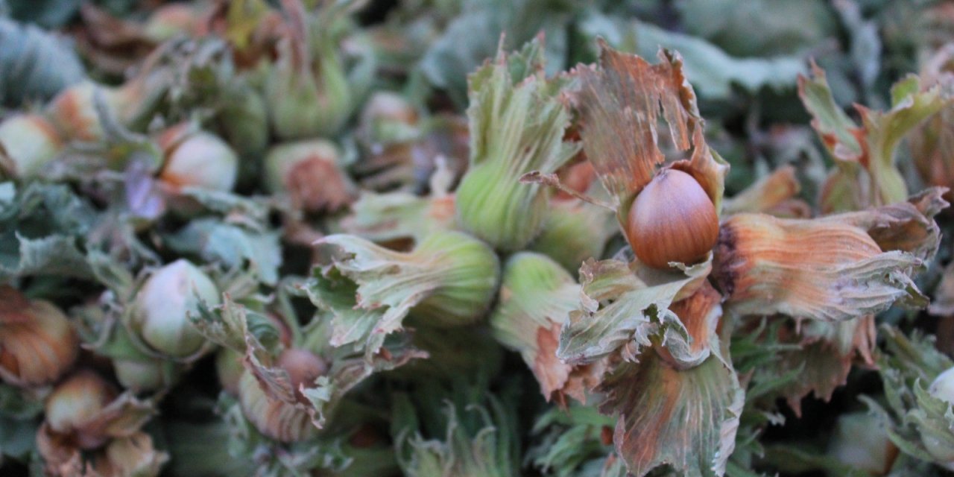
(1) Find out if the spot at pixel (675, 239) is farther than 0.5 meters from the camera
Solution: No
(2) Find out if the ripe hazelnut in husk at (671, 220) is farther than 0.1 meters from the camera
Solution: Yes
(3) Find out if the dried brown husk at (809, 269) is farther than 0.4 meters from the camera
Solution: No
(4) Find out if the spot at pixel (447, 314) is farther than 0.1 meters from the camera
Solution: Yes
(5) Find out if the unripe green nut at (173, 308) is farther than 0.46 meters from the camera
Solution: No
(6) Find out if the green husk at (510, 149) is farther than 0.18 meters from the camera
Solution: Yes
